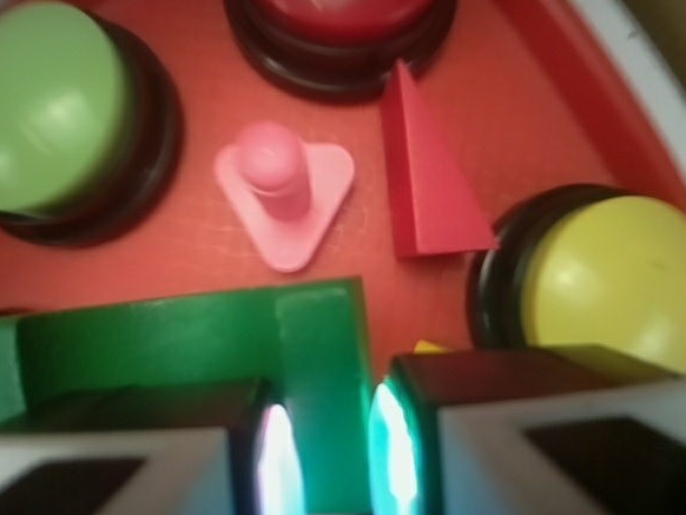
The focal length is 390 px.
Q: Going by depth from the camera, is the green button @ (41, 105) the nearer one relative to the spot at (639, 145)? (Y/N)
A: Y
